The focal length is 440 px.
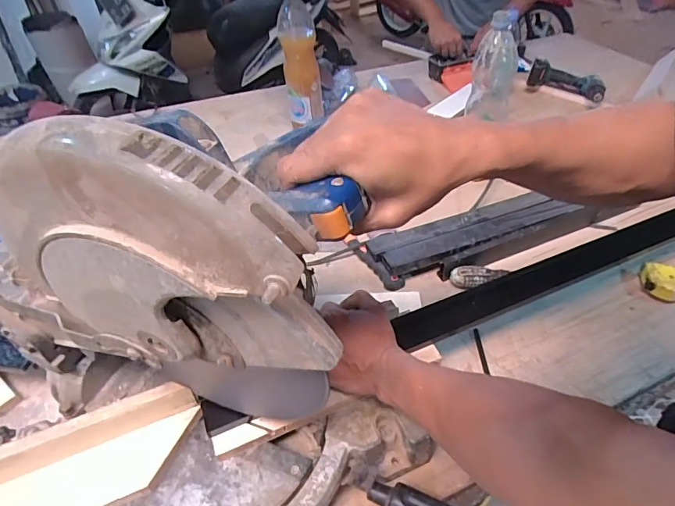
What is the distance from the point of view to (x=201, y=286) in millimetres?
274

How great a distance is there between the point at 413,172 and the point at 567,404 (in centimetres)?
18.7

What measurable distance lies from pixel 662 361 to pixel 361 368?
45.7cm

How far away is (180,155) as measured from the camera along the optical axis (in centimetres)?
24.4

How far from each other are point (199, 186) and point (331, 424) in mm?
364

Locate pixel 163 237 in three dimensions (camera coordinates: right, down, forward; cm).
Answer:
(-10.0, -0.9, 26.3)

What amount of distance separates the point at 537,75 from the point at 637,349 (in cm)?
84.5

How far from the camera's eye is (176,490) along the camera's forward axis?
470 mm

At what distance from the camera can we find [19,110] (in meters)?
2.144

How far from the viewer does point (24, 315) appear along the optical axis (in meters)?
0.466

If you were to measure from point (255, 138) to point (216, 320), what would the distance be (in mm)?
852

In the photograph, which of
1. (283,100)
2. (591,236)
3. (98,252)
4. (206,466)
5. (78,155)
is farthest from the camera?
(283,100)

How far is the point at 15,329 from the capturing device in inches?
18.49

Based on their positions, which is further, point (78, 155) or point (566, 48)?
point (566, 48)

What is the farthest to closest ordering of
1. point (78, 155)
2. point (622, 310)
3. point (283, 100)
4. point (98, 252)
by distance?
point (283, 100)
point (622, 310)
point (98, 252)
point (78, 155)

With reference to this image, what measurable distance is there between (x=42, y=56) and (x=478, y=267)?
2417 millimetres

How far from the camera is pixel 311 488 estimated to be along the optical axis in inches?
18.29

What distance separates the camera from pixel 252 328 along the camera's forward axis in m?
0.322

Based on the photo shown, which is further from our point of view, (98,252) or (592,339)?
(592,339)

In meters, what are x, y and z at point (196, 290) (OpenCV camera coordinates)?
(-0.085, 0.023, 0.274)

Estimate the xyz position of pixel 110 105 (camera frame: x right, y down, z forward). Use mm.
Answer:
(-1101, -722, 2235)

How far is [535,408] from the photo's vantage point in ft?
0.965

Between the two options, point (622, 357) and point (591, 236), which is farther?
point (591, 236)
